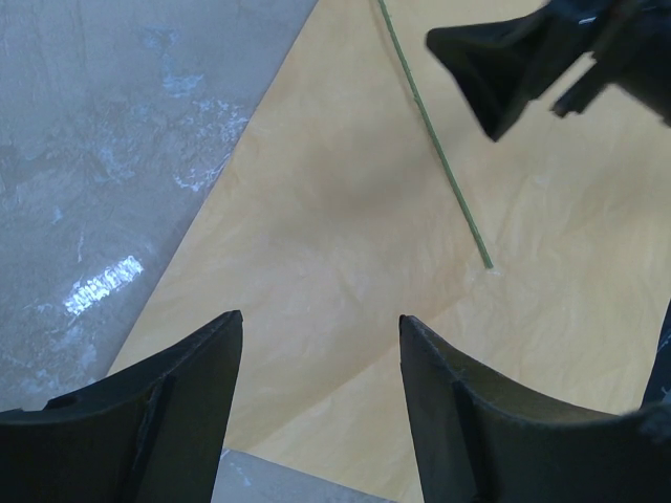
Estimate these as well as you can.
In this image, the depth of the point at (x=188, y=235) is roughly three hundred twelve millimetres.
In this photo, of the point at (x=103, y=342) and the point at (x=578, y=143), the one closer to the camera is the point at (x=103, y=342).
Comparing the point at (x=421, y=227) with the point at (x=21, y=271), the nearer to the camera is the point at (x=21, y=271).
